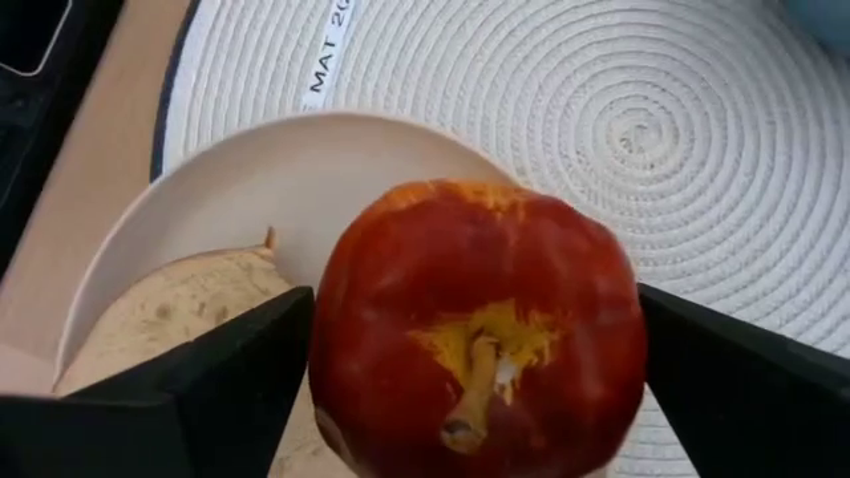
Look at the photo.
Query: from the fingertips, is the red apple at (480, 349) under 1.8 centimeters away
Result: no
